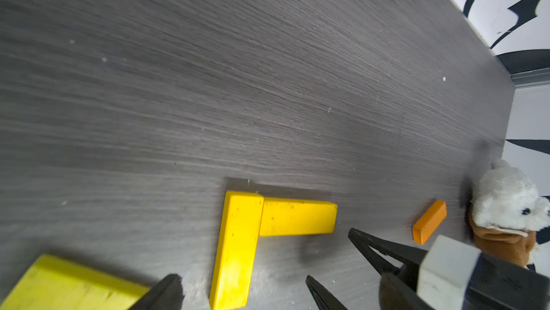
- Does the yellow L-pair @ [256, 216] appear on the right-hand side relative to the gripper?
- no
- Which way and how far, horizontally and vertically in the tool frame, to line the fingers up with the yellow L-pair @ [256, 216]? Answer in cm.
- The gripper should go 1.5cm left and 2.1cm down.
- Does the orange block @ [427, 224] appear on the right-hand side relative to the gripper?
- yes
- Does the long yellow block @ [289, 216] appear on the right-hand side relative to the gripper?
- yes
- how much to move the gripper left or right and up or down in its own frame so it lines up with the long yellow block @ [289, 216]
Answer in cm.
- You'd move 1.3cm right and 3.2cm down.
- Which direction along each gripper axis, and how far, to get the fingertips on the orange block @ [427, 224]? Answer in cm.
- Move the gripper 25.2cm right, 13.8cm down and 20.1cm forward.
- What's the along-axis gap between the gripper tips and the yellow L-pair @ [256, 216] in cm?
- About 7.4cm along the axis.
